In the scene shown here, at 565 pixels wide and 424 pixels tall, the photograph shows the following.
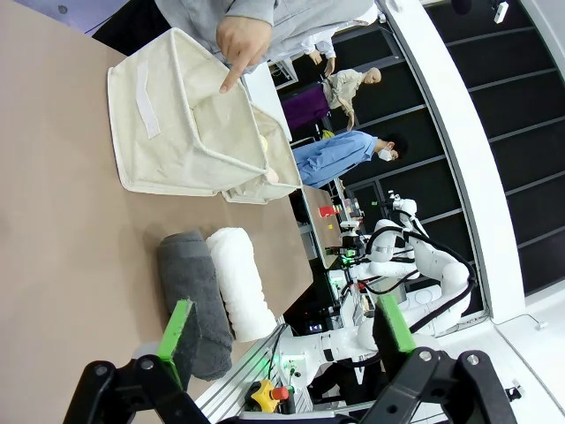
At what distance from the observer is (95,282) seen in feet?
1.05

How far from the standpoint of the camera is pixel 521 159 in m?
3.57

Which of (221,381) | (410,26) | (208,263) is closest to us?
(208,263)

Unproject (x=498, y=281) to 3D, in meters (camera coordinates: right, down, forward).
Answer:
(3.019, 0.897, 3.702)

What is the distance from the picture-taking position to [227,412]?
67.4 centimetres

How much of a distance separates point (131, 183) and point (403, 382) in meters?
0.43

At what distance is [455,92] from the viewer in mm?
3832

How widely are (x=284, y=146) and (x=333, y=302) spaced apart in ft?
4.49

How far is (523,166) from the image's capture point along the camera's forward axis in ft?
11.69

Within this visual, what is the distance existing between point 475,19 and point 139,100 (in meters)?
5.30

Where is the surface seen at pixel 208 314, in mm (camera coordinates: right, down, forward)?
(-98, 130, 406)

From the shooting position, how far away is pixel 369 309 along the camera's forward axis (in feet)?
9.91

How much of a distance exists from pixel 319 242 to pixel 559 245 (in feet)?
13.34

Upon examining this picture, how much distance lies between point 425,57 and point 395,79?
0.58 meters

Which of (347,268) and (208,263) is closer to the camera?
(208,263)

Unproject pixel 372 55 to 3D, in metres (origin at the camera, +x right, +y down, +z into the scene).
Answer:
(1.366, -2.431, 4.266)

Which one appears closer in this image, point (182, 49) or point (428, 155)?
point (182, 49)

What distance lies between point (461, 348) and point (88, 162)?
453.2 cm

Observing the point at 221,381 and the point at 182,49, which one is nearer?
the point at 182,49

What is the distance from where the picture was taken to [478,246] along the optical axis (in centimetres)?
385.4

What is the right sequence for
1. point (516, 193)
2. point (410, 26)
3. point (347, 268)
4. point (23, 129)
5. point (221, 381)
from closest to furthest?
1. point (23, 129)
2. point (221, 381)
3. point (347, 268)
4. point (516, 193)
5. point (410, 26)

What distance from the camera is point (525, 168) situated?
11.665 ft

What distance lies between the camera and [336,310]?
214.8 cm
